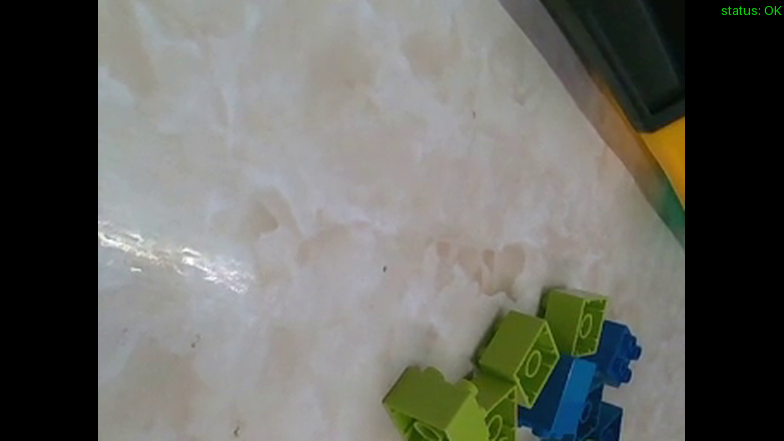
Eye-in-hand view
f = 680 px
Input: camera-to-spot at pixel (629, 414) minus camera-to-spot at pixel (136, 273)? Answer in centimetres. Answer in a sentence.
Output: With the spot at pixel (136, 273) set to zero depth, the spot at pixel (629, 414) sits at 33.6 centimetres.
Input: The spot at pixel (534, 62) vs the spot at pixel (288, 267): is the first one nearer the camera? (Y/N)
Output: N.
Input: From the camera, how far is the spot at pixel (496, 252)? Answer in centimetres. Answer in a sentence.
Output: From where the picture was taken, the spot at pixel (496, 252) is about 30.9 centimetres away.
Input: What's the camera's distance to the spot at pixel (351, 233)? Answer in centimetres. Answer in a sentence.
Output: The estimated depth of the spot at pixel (351, 233) from the camera is 23.3 centimetres.
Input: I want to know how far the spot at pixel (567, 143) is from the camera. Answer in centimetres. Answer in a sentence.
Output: In this image, the depth of the spot at pixel (567, 143) is roughly 34.2 centimetres.
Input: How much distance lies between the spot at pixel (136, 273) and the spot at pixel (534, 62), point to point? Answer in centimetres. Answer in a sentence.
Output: The estimated distance from the spot at pixel (534, 62) to the spot at pixel (136, 273) is 20.1 centimetres.
